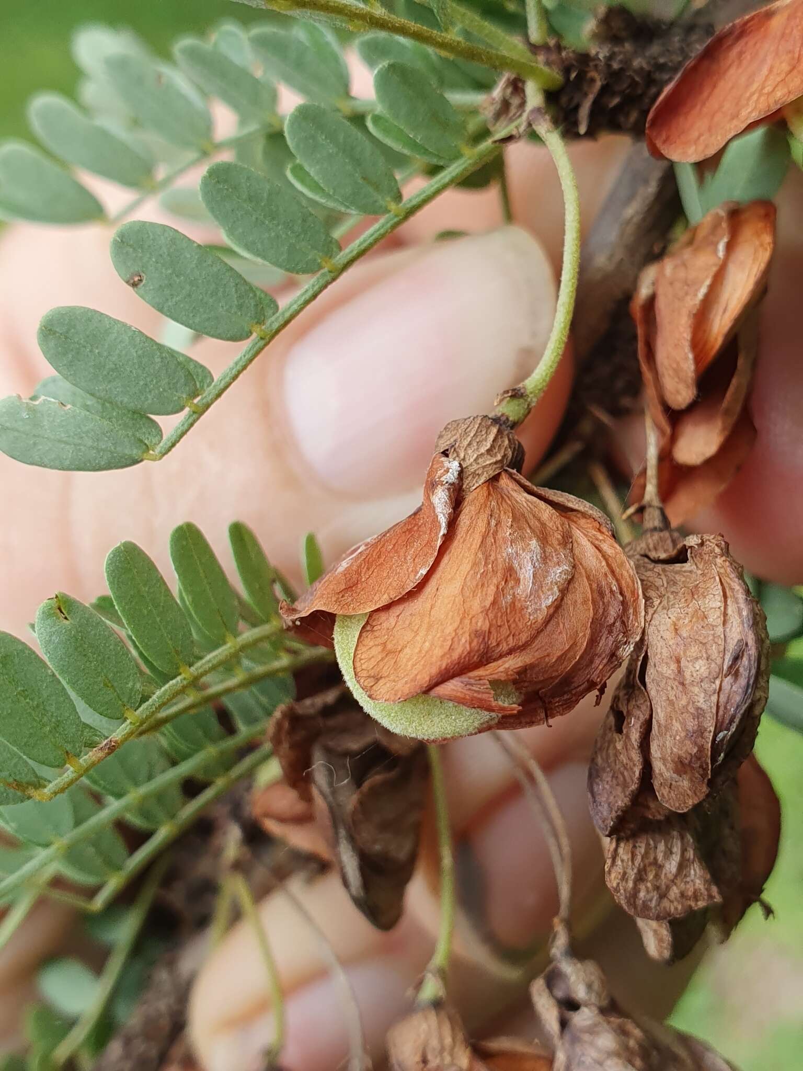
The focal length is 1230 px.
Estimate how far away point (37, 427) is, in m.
0.06
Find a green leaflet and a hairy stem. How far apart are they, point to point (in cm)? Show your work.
Green leaflet: at (116, 361), depth ≈ 6.3 cm
Hairy stem: at (328, 280), depth ≈ 6.5 cm
Difference across the image ≈ 1.2 cm
Depth difference = 6.5 - 6.3 = 0.2 cm
Straight-line distance = √(difference across the image² + depth difference²) = √(1.2² + 0.2²) = 1.2 cm
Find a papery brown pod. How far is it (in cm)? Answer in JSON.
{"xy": [487, 590], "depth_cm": 5.2}
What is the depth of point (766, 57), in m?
0.06
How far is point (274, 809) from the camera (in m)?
0.09
